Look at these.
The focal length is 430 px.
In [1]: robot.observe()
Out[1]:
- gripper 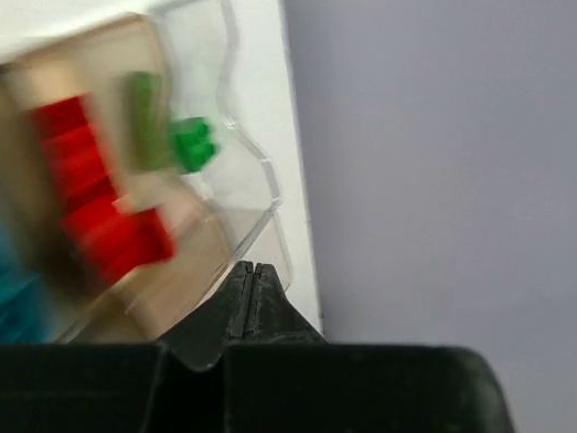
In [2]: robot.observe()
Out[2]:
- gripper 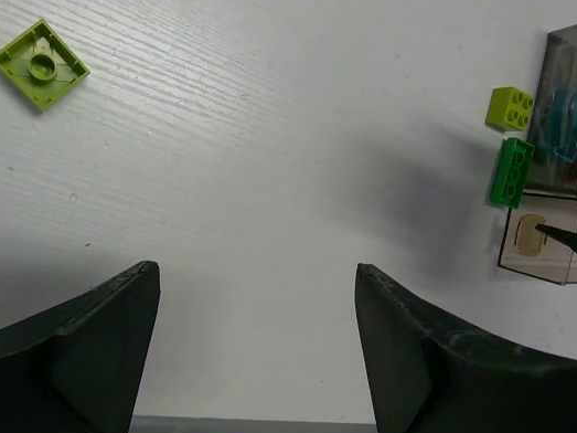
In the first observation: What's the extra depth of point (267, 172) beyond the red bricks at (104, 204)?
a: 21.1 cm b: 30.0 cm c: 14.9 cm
a
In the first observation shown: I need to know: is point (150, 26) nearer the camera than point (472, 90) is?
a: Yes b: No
a
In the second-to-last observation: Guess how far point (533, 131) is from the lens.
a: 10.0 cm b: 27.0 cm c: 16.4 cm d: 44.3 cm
d
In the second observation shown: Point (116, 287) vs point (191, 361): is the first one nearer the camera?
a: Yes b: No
a
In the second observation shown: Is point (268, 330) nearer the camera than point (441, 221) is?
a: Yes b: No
a
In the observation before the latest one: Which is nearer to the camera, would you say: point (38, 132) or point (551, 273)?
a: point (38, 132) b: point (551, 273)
a
